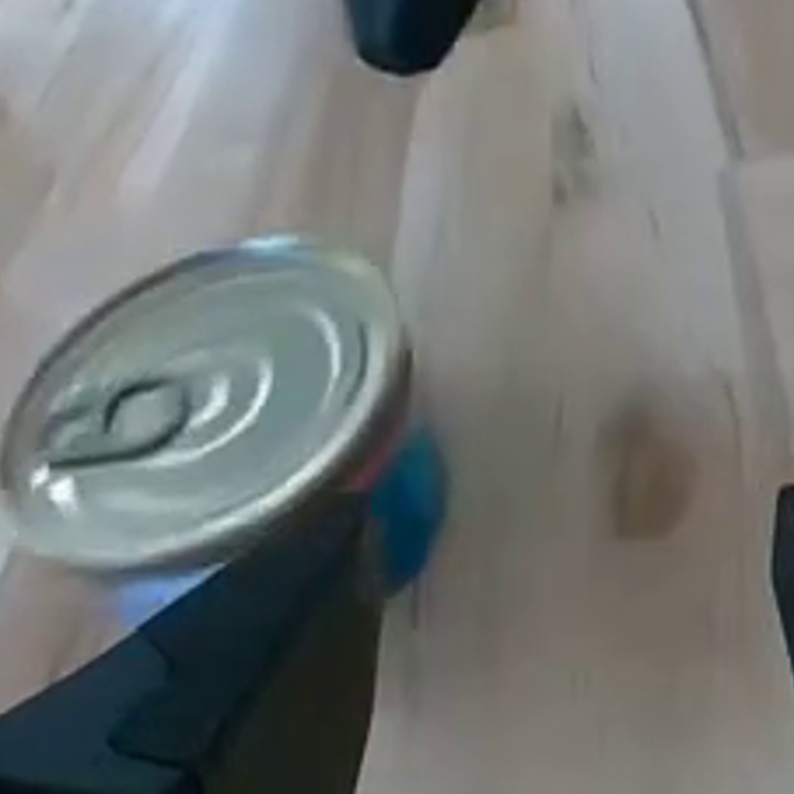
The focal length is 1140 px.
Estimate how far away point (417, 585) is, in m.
0.229
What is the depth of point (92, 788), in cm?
4.7
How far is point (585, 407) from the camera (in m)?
0.251
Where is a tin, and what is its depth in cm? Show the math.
Position in the image: (215, 407)
Edge pixels: (2, 453), (415, 403)
Size in the image = √((415 - 2)² + (453 - 403)²) = 416 px
True size ≈ 8.0 cm
Depth = focal length × true size / size in the image = 1140 × 8.0 / 416 = 21.9 cm
